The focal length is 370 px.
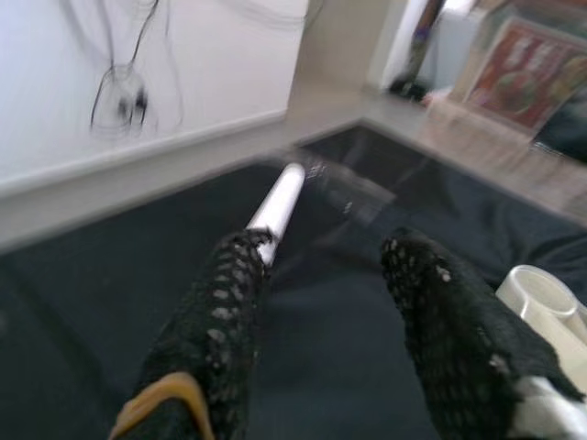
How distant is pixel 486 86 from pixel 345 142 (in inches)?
16.52

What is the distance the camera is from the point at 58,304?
0.904 feet

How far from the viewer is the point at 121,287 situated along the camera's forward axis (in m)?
0.299

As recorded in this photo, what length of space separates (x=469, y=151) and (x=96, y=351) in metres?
0.839

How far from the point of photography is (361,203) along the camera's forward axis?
0.479 meters

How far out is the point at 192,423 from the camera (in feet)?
0.200

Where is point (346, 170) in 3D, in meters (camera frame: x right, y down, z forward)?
(0.078, -0.064, 0.543)

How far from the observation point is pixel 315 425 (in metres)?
0.238

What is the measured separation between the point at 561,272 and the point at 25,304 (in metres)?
0.544

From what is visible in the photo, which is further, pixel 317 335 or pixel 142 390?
pixel 317 335

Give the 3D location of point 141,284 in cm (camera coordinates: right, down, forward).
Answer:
(-12.5, 5.8, 30.5)

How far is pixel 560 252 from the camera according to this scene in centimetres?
47.7

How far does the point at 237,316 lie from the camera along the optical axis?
0.066m

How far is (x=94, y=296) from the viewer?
287mm

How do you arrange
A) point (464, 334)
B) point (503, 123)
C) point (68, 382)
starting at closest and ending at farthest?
point (464, 334) < point (68, 382) < point (503, 123)

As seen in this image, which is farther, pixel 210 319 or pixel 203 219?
pixel 203 219

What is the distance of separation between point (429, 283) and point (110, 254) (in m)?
0.314

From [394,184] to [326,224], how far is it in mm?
170

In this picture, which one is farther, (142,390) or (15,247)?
(15,247)

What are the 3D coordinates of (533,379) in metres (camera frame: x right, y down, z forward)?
(0.039, 0.027, 0.060)

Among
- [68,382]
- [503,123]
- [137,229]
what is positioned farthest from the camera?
[503,123]

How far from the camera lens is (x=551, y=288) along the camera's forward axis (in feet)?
1.232
